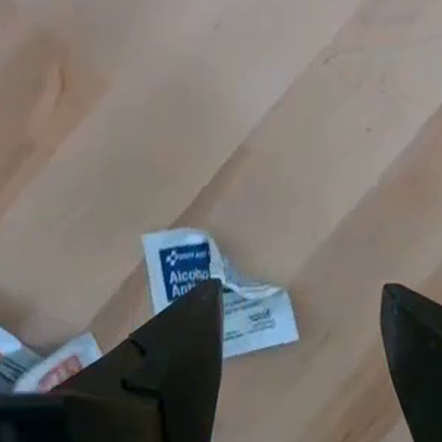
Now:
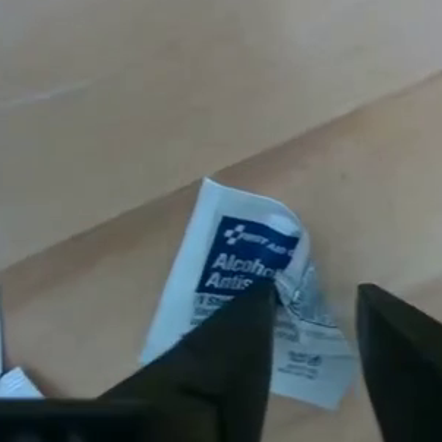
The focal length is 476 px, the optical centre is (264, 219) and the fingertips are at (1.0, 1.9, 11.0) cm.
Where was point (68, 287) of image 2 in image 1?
[128, 318]
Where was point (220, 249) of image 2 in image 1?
[169, 270]
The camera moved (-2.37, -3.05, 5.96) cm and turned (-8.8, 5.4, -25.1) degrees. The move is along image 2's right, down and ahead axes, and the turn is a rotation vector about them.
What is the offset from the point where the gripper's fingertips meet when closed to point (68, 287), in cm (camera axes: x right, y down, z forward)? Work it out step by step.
In image 1: (128, 318)
Lens distortion: small
Without the rotation = (128, 318) rotated by (8.8, -5.4, 25.1) degrees = (67, 170)
Parallax in y = 170 - 287 = -117 px
Pixels from centre = 170 - 219 = -49 px
Depth = (focal length * move down - pixels from centre * move ahead) / parallax = (476 * (-3.05) - (-49) * 5.96) / (-117) = (-1451.8 - (-292.04)) / (-117) = -1159.76 / (-117) = 9.9 cm
Right of the camera = (x - centre x) * depth / focal length = (68 - 264) * 9.9 / 476 = -4.1 cm
Down from the camera = (y - centre y) * depth / focal length = (287 - 219) * 9.9 / 476 = 1.4 cm
From the fingertips = (right, down, depth) - fingertips = (-4.1, 1.4, 9.9) - (1.0, 1.9, 11.0) = (-5.1, -0.5, -1.1) cm
Between the fingers? no
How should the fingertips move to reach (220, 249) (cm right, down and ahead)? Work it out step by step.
In image 1: (169, 270)
Lens distortion: small
Without the rotation = (169, 270) rotated by (8.8, -5.4, 25.1) degrees = (125, 143)
Parallax in y = 143 - 249 = -106 px
Pixels from centre = 143 - 219 = -76 px
Depth = (focal length * move down - pixels from centre * move ahead) / parallax = (476 * (-3.05) - (-76) * 5.96) / (-106) = (-1451.8 - (-452.96)) / (-106) = -998.84 / (-106) = 9.4 cm
Right of the camera = (x - centre x) * depth / focal length = (220 - 264) * 9.4 / 476 = -0.9 cm
Down from the camera = (y - centre y) * depth / focal length = (249 - 219) * 9.4 / 476 = 0.6 cm
From the fingertips = (right, down, depth) - fingertips = (-0.9, 0.6, 9.4) - (1.0, 1.9, 11.0) = (-1.9, -1.3, -1.6) cm
Between the fingers? maybe
